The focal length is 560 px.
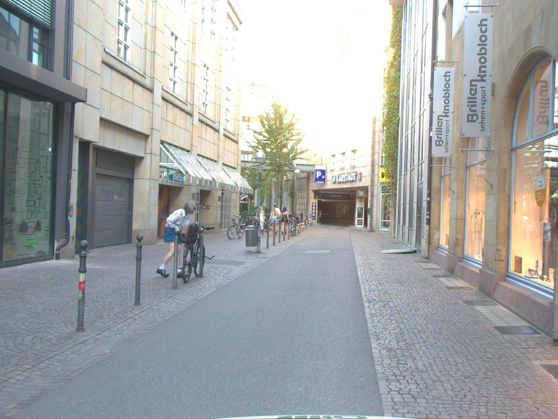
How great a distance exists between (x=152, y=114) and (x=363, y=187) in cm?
2620

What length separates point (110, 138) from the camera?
17964 millimetres

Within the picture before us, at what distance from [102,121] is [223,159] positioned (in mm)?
15193

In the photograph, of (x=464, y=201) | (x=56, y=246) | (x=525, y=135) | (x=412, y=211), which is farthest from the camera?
(x=412, y=211)

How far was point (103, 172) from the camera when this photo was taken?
18591mm

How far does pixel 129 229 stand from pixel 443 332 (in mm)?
15894

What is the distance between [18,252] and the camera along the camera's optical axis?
12.8 meters

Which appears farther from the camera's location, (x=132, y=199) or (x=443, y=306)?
(x=132, y=199)

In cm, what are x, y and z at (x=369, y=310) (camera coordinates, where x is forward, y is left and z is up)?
(849, -137, -146)

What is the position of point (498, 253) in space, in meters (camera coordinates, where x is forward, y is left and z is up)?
(9.72, -3.83, -0.73)

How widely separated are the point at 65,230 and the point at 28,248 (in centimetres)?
103

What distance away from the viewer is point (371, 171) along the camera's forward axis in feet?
135

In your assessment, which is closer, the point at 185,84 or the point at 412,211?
the point at 412,211

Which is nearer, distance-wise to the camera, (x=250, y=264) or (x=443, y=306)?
(x=443, y=306)

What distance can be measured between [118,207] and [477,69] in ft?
44.9

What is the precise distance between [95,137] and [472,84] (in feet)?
35.2

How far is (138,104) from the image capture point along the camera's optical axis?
19608 millimetres

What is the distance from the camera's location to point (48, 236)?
47.0 feet

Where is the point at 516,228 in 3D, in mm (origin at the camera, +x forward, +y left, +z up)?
(9575, -4076, -313)

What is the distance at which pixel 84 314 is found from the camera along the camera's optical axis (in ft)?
22.5

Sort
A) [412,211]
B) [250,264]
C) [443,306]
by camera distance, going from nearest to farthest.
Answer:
[443,306] < [250,264] < [412,211]

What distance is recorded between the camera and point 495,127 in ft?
33.4

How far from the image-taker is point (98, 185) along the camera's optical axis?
18.5 metres
